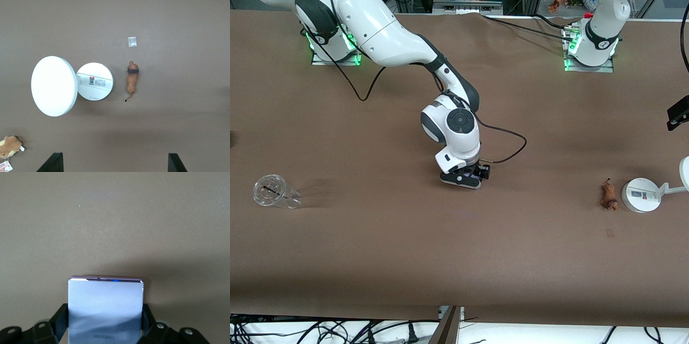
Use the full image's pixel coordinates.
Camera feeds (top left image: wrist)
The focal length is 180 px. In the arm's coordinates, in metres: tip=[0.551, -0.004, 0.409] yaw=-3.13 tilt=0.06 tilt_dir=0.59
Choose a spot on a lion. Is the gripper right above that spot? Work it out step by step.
Lion: at (132, 80)
Going straight down, the gripper lands at: (130, 93)
Error right in the picture ≈ 0.007 m
Error up in the picture ≈ 0.048 m
Picture right, in the arm's axes = (cos(yaw), sin(yaw)) = (cos(-3.13), sin(-3.13)) = (-1.000, -0.012)
Picture up, in the arm's axes = (-sin(yaw), cos(yaw)) = (0.012, -1.000)
Move = error right * picture right + error up * picture up = 0.007 * (-1.000, -0.012) + 0.048 * (0.012, -1.000) = (-0.006, -0.048) m
Target = tip + move = (0.551, -0.004) + (-0.006, -0.048) = (0.545, -0.052) m
Distance to move = sqrt((-0.006)^2 + (-0.048)^2) = 0.048 m
Lined up (within 0.02 m)? 0.048 >= 0.02, so no
